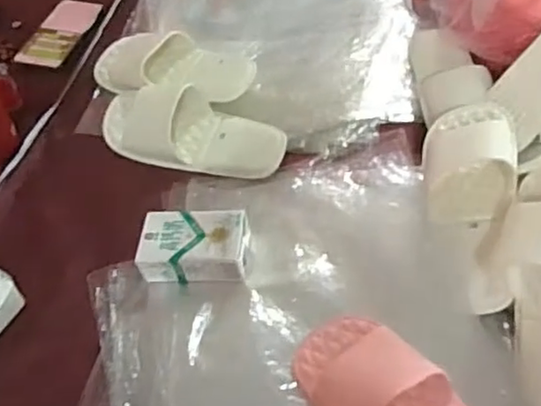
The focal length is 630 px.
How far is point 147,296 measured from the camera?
25.87 inches

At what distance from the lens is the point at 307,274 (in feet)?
2.120

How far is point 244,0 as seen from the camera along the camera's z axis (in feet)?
3.000

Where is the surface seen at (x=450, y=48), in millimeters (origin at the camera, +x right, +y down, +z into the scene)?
(244, -209, 837)

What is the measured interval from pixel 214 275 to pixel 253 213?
0.082m

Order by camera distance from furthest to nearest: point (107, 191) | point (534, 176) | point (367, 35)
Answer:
point (367, 35)
point (107, 191)
point (534, 176)

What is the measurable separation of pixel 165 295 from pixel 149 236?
0.063 meters

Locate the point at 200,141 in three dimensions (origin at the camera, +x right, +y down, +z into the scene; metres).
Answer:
(-0.083, -0.074, 0.758)

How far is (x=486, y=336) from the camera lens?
580 millimetres

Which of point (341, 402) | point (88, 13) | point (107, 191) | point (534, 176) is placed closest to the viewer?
point (341, 402)

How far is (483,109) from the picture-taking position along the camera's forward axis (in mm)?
693

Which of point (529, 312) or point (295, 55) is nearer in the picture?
point (529, 312)

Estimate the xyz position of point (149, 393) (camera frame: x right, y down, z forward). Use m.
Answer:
(-0.110, 0.173, 0.588)

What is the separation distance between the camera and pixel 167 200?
717 mm

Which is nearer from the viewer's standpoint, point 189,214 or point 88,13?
point 189,214

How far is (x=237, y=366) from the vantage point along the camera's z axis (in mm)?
587

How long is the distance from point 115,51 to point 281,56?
0.756 ft

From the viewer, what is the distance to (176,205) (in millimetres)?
709

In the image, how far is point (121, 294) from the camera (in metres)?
0.653

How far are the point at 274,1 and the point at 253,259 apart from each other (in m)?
0.426

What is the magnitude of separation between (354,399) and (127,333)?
0.758ft

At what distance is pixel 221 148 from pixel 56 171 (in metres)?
0.201

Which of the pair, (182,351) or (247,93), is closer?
(182,351)
